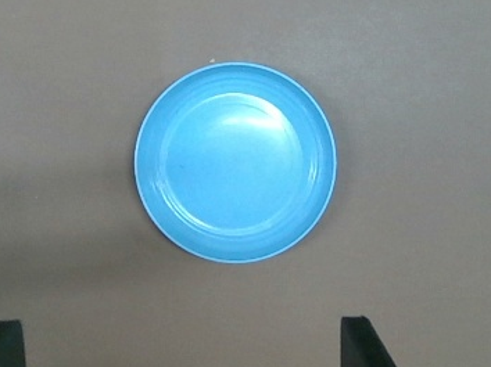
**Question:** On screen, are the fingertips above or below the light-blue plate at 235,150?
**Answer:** Below.

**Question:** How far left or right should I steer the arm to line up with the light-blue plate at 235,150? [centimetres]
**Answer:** 3 cm to the right.

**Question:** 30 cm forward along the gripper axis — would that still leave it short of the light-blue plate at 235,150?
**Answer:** yes

